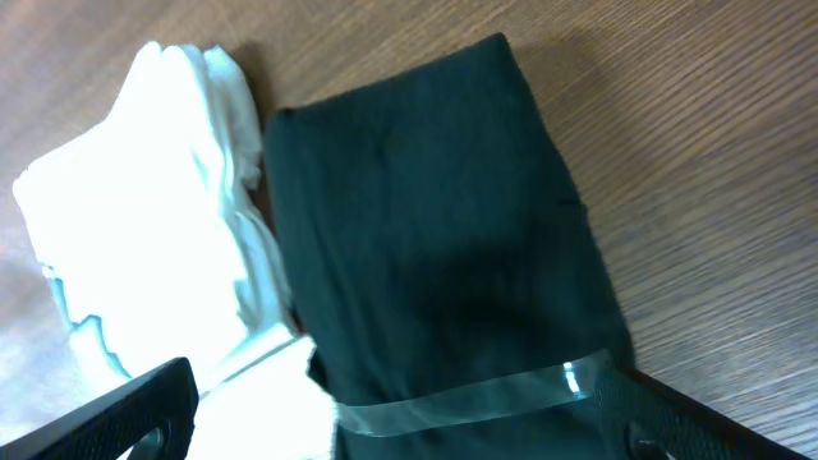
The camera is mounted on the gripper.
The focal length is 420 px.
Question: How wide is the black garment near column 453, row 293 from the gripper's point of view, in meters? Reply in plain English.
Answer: From the image, the width of the black garment near column 453, row 293 is estimated at 0.100 m.

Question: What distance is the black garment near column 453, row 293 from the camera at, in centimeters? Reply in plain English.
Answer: Seen from the camera, the black garment near column 453, row 293 lies at a depth of 13.1 cm.

